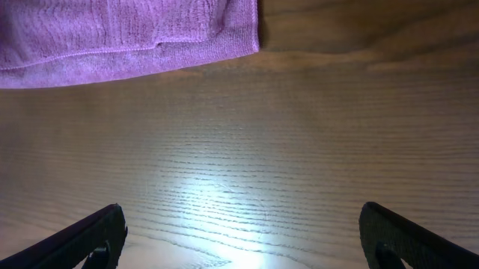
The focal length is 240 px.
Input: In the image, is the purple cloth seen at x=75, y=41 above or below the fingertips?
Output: above
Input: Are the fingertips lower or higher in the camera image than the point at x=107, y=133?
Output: lower
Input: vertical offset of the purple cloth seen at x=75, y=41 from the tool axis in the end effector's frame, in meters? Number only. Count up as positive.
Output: 0.056
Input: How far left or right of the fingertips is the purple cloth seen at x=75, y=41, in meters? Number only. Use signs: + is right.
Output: -0.156
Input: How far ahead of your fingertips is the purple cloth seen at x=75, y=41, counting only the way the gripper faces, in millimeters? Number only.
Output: 174
